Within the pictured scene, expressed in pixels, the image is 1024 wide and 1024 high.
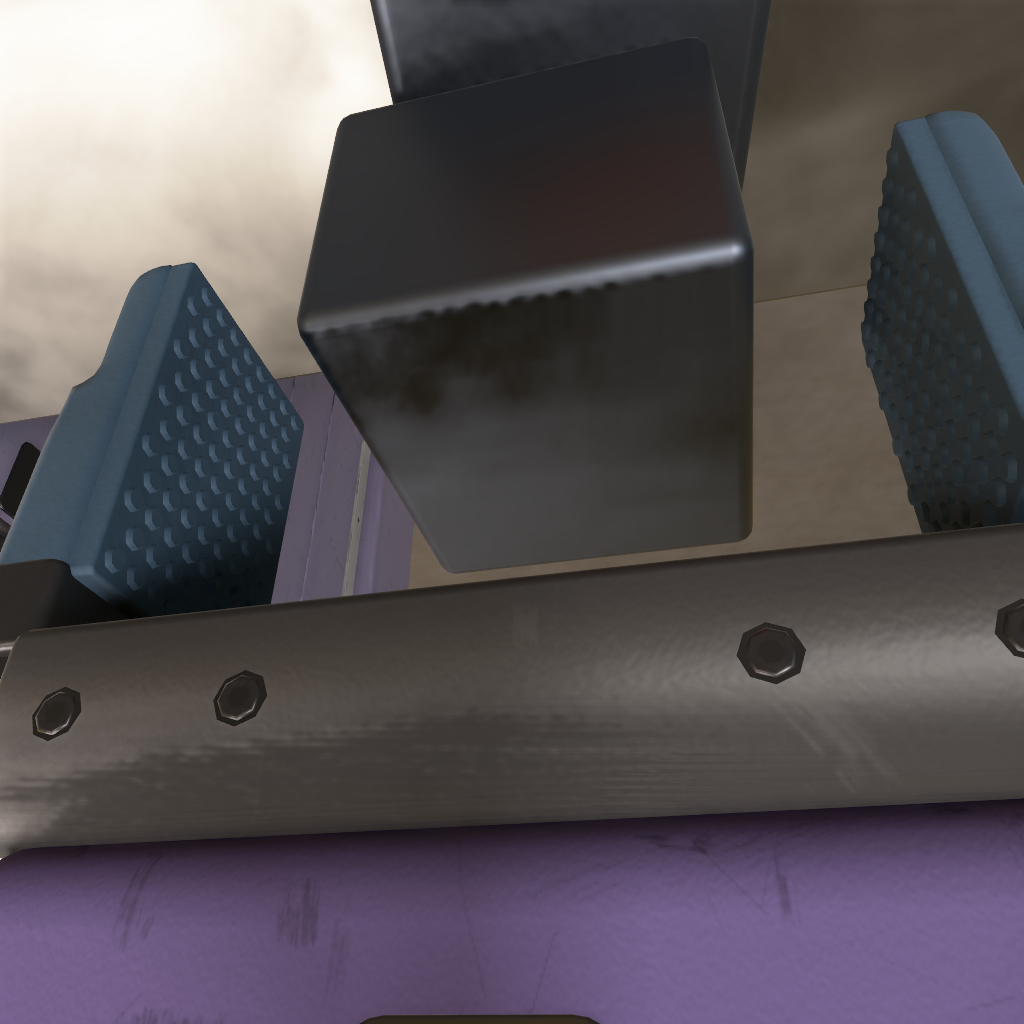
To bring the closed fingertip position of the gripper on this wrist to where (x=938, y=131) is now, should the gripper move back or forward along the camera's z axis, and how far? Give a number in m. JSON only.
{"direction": "back", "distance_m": 0.029}

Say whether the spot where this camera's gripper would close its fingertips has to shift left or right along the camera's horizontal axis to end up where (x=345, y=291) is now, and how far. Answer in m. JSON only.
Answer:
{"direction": "left", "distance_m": 0.027}

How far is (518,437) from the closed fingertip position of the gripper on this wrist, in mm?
21

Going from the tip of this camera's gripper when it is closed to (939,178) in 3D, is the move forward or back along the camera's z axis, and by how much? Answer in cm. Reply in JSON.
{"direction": "back", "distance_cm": 3.2}

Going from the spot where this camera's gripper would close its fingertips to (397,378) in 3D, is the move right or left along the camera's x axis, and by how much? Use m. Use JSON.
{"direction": "left", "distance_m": 0.021}

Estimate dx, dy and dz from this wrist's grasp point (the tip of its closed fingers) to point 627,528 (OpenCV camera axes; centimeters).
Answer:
(1.6, 3.5, 2.3)

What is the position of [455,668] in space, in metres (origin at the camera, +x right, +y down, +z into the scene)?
(-0.005, 0.013, 0.067)

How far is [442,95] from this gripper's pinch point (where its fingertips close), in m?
0.037

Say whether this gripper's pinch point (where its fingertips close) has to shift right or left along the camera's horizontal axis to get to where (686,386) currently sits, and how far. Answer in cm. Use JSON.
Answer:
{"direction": "right", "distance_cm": 2.0}

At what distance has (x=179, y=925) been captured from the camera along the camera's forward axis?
0.198 feet

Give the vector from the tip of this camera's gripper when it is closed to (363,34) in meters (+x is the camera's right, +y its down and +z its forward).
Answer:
(-0.036, -0.068, 0.049)

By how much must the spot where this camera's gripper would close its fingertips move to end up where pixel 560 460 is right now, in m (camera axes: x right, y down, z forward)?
(0.003, 0.024, 0.006)

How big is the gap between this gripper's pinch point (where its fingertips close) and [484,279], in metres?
0.023

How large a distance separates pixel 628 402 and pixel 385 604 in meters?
0.061

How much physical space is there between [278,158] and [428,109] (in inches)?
3.31

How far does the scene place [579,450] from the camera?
131 mm

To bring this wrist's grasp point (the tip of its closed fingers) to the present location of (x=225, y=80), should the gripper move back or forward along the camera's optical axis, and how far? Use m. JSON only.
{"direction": "forward", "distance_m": 0.057}

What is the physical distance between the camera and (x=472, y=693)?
6.6 cm

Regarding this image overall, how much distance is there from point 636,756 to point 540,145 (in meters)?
0.091

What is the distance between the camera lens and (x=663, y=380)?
0.118 m
